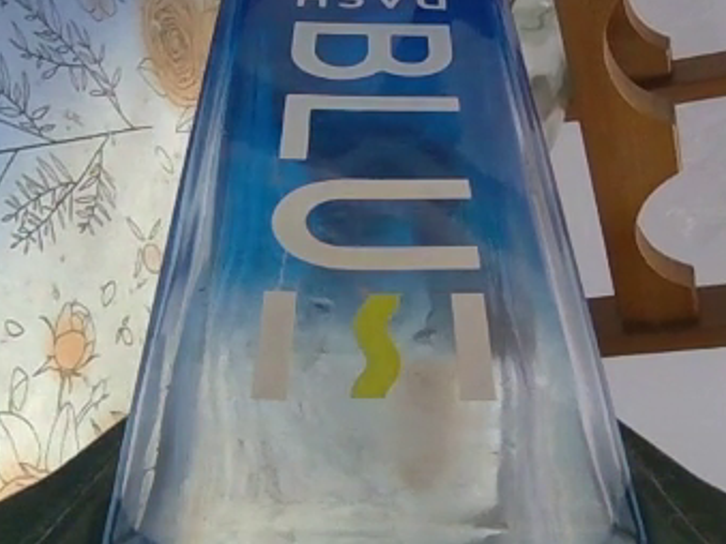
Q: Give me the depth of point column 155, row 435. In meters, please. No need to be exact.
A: 0.11m
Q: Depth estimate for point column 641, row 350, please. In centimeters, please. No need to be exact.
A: 45cm
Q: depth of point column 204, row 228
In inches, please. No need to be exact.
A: 5in
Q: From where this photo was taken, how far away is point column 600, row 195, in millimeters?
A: 403mm
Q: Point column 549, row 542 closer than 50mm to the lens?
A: No
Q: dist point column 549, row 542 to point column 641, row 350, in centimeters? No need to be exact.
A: 37cm
